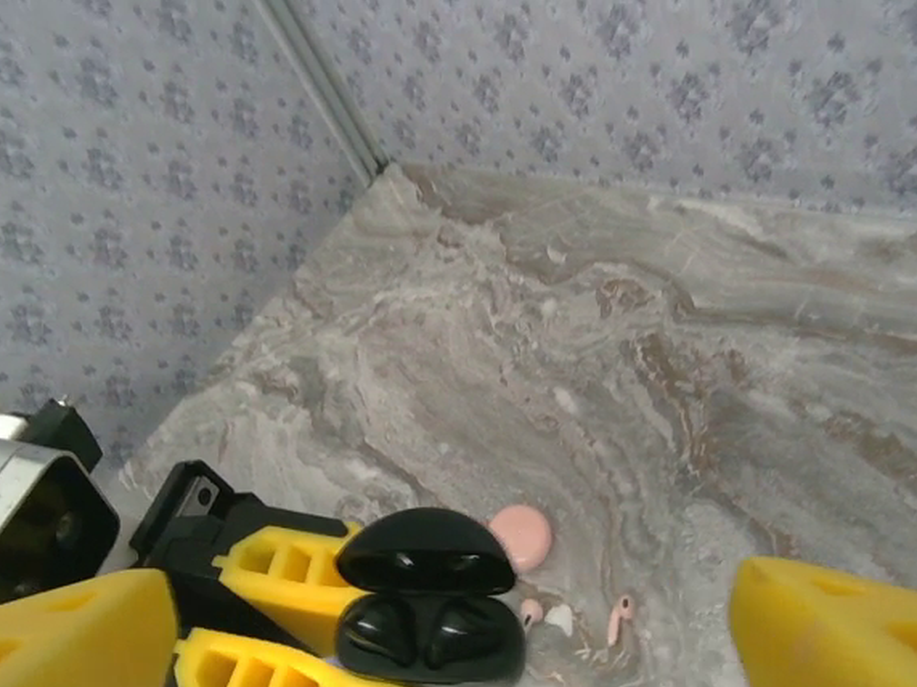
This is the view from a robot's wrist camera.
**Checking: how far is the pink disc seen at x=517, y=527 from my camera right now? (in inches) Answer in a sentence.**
The z-distance from the camera to the pink disc seen at x=517, y=527 is 18.2 inches.

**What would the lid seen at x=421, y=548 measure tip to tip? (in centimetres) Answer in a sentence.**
From one end to the other, the lid seen at x=421, y=548 is roughly 4.1 centimetres.

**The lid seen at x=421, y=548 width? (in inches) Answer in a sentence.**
Measured across, the lid seen at x=421, y=548 comes to 0.9 inches.

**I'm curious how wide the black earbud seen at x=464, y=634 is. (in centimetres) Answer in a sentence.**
From the image, the width of the black earbud seen at x=464, y=634 is estimated at 1.6 centimetres.

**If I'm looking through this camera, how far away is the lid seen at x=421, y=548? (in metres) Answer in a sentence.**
Along the camera's viewing axis, the lid seen at x=421, y=548 is 0.153 metres out.

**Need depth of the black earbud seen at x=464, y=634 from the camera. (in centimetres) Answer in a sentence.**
Measured from the camera, the black earbud seen at x=464, y=634 is 14.8 centimetres away.

